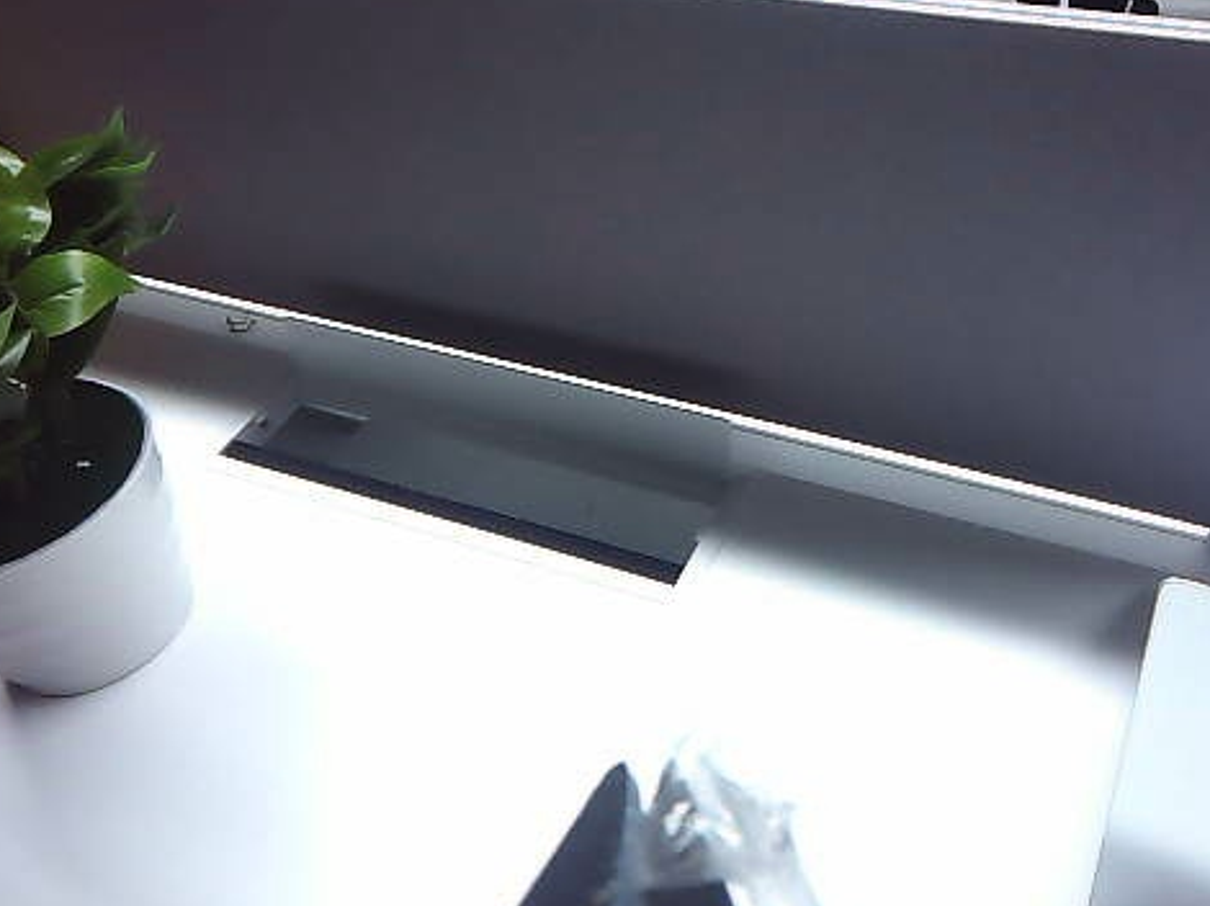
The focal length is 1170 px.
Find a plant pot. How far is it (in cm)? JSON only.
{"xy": [57, 580], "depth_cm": 63.8}
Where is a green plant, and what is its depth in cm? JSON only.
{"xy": [24, 238], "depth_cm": 56.7}
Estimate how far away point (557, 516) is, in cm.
80.0
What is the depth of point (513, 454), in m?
0.849
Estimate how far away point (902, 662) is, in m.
0.697
